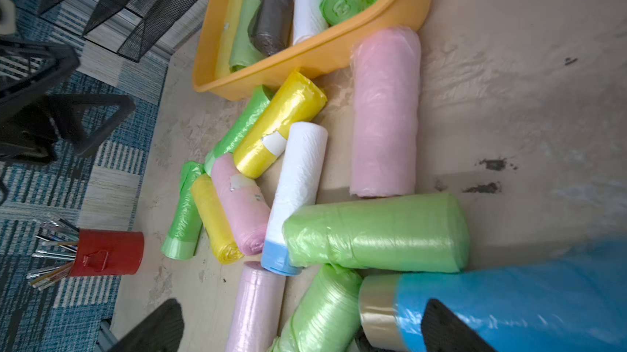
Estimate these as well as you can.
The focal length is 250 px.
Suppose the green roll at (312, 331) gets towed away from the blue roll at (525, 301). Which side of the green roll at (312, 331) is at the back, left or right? right
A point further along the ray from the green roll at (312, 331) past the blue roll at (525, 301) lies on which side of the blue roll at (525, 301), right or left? right
